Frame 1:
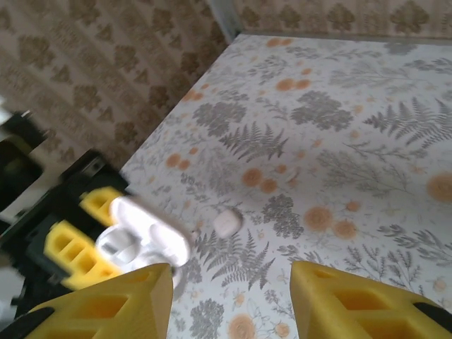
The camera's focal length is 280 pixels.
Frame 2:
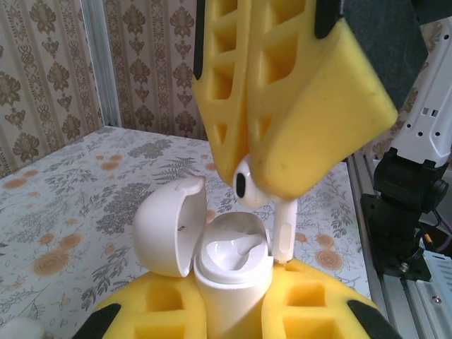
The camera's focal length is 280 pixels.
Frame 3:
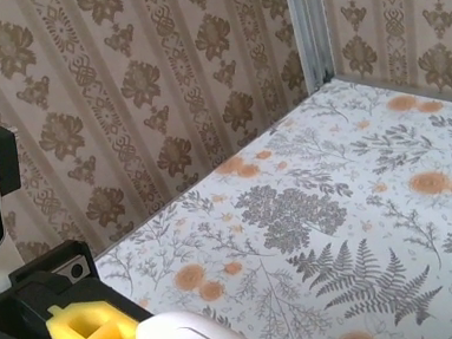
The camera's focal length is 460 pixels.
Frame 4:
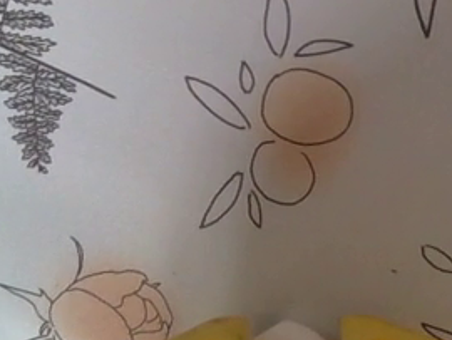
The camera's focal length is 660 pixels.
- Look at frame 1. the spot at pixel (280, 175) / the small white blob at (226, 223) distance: 12.9 centimeters
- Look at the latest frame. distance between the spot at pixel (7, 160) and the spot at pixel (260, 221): 4.0 centimeters
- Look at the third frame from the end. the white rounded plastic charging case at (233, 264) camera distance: 7.0 centimeters
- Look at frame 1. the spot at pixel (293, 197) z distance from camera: 45.8 centimeters
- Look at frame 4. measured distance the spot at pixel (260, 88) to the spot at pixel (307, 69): 0.7 centimeters
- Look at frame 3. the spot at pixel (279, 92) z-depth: 86.9 centimeters
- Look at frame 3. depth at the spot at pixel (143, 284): 57.9 centimeters
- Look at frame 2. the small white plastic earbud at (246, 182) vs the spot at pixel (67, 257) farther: the spot at pixel (67, 257)
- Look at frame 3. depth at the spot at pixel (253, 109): 84.3 centimeters
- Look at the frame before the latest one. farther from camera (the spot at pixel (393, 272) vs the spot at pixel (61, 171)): the spot at pixel (61, 171)
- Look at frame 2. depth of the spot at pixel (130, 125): 90.8 centimeters
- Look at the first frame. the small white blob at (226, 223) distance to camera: 46.5 centimeters
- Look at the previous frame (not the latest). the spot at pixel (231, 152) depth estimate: 84.4 centimeters
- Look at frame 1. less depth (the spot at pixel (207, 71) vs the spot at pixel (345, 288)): the spot at pixel (345, 288)
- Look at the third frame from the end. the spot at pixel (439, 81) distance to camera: 33.2 centimeters
